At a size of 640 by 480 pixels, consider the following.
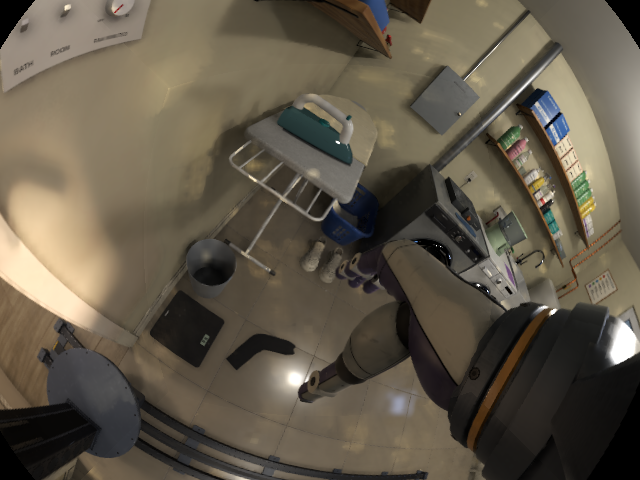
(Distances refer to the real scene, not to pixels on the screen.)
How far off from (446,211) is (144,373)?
1831mm

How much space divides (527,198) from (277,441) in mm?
2623

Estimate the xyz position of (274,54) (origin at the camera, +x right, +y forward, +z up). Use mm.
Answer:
(-140, 514, 569)

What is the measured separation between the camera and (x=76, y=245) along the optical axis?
25.5 cm

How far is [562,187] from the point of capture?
1152 millimetres

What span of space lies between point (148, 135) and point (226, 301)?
3.240ft

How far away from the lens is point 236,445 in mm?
719

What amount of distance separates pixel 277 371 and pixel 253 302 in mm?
413

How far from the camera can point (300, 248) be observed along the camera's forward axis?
1.58 m

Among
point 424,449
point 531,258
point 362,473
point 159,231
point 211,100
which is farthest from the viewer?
point 531,258

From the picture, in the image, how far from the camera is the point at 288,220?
166.5 cm

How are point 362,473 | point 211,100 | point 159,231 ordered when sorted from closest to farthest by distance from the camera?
point 211,100, point 159,231, point 362,473

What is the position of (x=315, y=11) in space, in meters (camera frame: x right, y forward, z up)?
(-0.014, 0.454, 0.735)

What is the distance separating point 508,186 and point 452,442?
7.895ft

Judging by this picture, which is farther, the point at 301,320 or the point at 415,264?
the point at 301,320

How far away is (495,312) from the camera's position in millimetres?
61

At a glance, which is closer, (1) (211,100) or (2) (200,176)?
(1) (211,100)

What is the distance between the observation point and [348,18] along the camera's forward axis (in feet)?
1.16

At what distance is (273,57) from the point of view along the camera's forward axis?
524 millimetres

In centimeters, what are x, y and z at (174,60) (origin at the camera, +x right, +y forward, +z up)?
(-25.7, 24.6, 31.8)

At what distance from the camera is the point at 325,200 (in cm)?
201.2

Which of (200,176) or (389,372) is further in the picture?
(389,372)

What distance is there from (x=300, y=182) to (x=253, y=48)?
1.56 m
